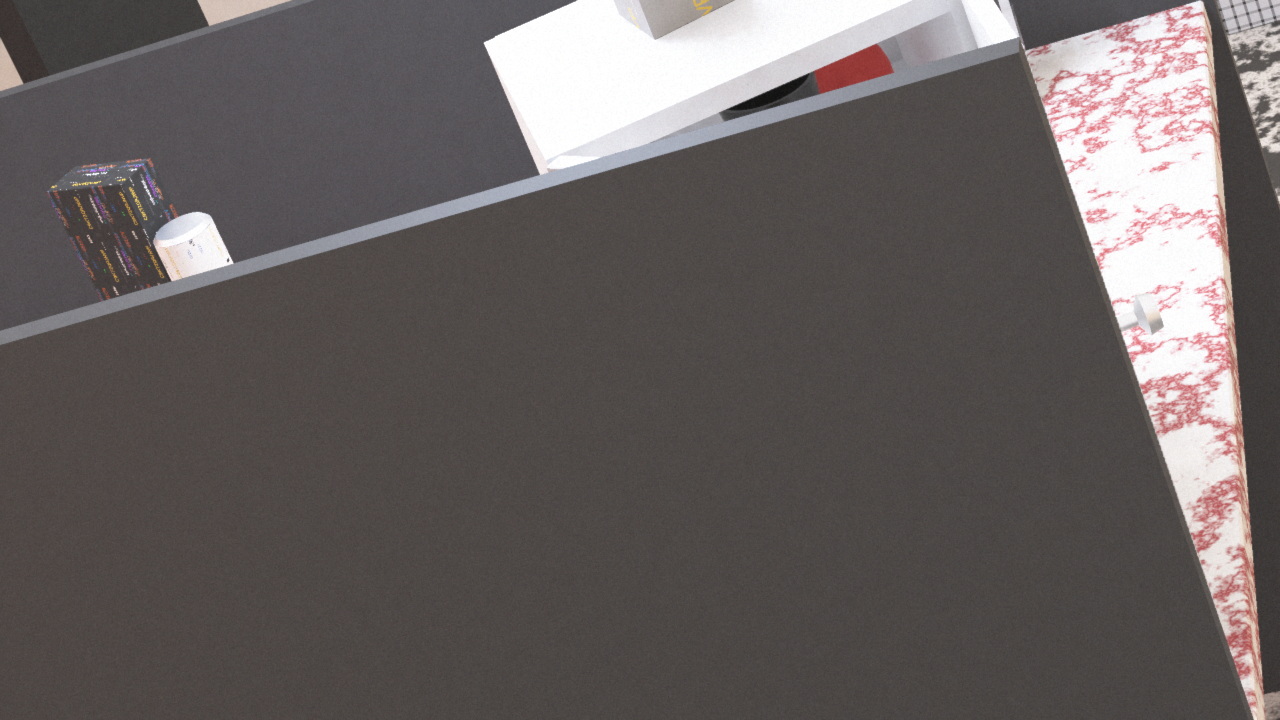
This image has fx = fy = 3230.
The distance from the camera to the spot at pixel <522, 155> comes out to 3.11 meters.
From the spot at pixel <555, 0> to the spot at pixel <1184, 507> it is 1.01 meters.
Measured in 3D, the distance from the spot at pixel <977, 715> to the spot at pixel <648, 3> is 0.53 meters.
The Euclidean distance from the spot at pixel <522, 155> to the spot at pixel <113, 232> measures 0.50 meters.
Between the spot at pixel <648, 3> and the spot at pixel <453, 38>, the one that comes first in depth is the spot at pixel <648, 3>.
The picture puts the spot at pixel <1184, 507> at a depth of 2.23 meters.
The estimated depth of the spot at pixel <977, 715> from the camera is 1.90 meters.
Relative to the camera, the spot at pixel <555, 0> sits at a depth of 3.02 meters.
